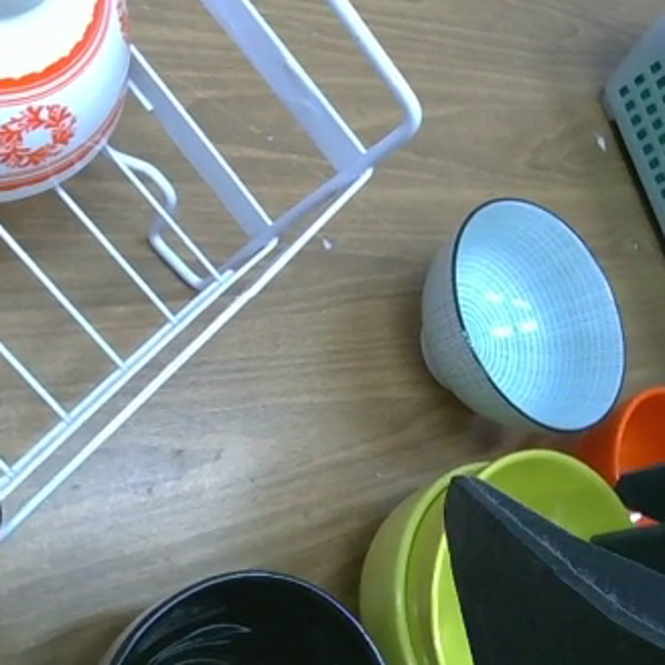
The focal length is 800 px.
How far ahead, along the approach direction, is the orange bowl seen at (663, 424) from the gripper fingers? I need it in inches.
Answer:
Approximately 6.9 in.
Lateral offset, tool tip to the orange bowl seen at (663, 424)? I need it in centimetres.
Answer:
Right 22.4 cm.
